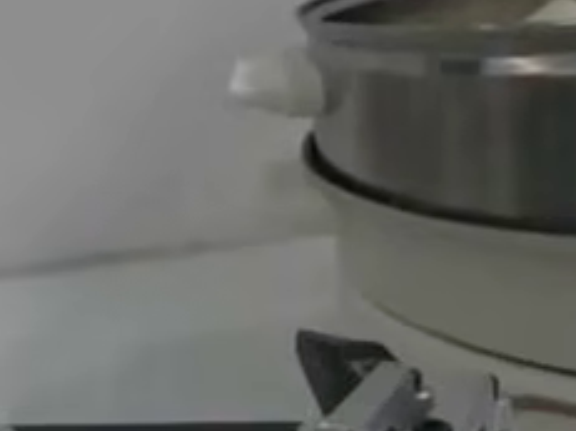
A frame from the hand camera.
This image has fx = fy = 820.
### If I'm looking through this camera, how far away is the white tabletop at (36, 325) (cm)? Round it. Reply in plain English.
The white tabletop at (36, 325) lies at roughly 59cm from the camera.

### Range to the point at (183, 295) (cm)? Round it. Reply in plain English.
In camera coordinates, the point at (183, 295) has a depth of 62cm.

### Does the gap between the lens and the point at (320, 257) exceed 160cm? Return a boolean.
false

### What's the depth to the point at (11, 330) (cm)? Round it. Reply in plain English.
The point at (11, 330) sits 58cm from the camera.

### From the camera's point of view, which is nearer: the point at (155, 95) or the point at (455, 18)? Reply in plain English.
Between the point at (455, 18) and the point at (155, 95), the nearer to the camera turns out to be the point at (455, 18).

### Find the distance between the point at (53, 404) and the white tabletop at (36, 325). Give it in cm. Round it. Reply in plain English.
Taking depth into account, the point at (53, 404) and the white tabletop at (36, 325) are 12cm apart.

